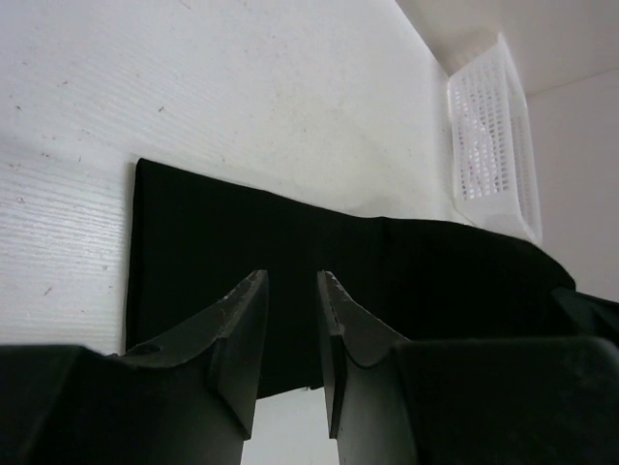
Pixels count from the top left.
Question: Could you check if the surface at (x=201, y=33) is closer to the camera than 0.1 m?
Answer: No.

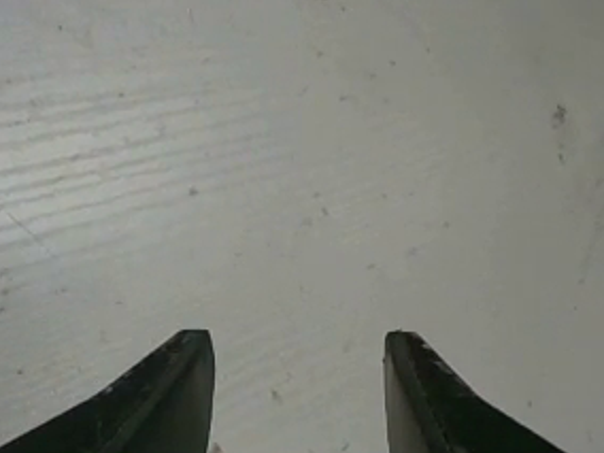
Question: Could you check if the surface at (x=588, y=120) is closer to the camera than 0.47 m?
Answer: Yes.

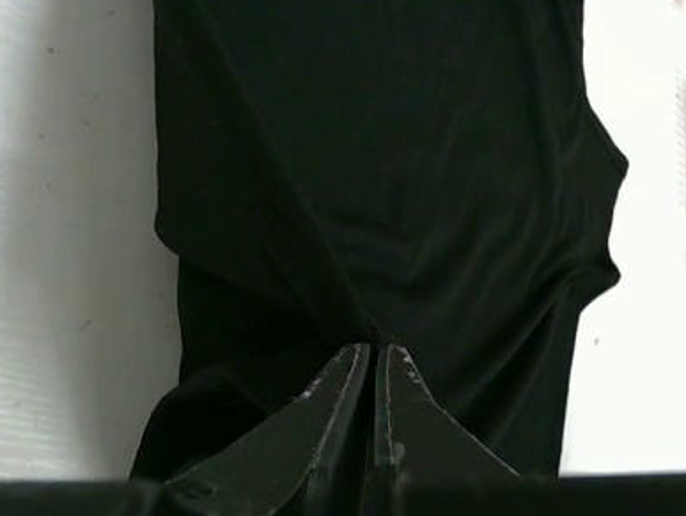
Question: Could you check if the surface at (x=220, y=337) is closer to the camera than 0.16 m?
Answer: No.

